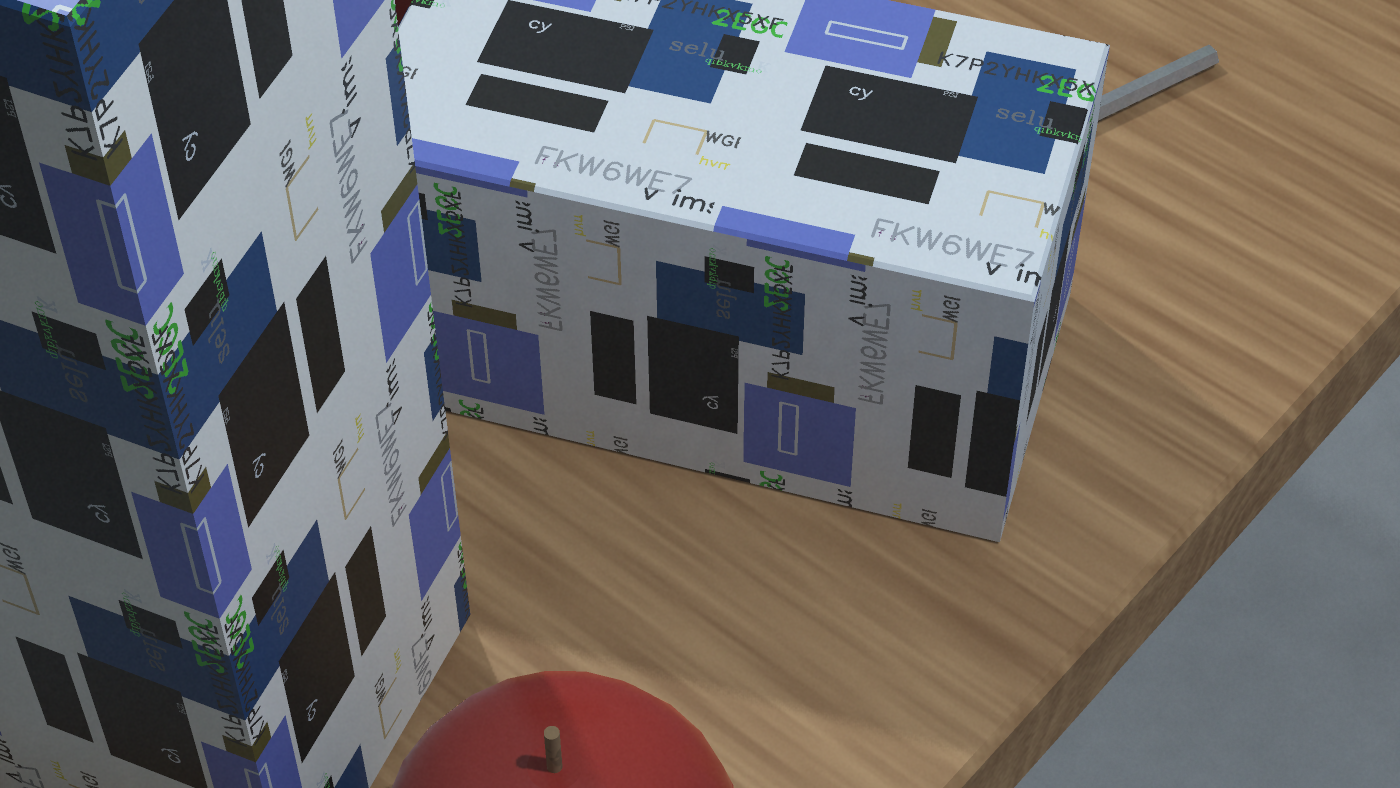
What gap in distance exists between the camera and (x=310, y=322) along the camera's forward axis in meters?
0.398

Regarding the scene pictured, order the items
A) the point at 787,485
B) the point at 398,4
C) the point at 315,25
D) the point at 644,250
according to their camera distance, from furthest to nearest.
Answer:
the point at 398,4
the point at 787,485
the point at 644,250
the point at 315,25

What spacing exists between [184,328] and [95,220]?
0.028 meters

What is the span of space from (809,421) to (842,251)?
4.9 cm

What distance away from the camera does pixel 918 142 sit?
0.491 m

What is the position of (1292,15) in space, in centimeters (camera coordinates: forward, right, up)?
(61.9, 13.7, 8.8)

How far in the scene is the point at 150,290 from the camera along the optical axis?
0.346m

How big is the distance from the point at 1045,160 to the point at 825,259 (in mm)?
47

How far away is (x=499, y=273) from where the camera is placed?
506mm

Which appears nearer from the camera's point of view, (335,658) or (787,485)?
(335,658)

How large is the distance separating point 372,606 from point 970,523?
12.6 cm

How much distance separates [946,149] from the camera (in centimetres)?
49.0

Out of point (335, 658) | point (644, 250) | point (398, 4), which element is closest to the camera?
point (335, 658)

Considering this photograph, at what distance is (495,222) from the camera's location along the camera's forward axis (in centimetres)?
49.5

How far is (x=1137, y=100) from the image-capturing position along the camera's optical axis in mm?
598

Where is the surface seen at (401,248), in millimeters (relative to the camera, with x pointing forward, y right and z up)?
(422, -47, 23)

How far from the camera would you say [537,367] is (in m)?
0.524

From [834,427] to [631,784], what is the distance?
0.108 meters

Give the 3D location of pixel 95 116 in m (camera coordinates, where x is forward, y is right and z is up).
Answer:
(0.319, -0.072, 0.033)

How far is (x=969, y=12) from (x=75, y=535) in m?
0.291

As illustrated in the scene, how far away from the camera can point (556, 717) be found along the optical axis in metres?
0.434

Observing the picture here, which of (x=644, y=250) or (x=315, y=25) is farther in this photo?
(x=644, y=250)
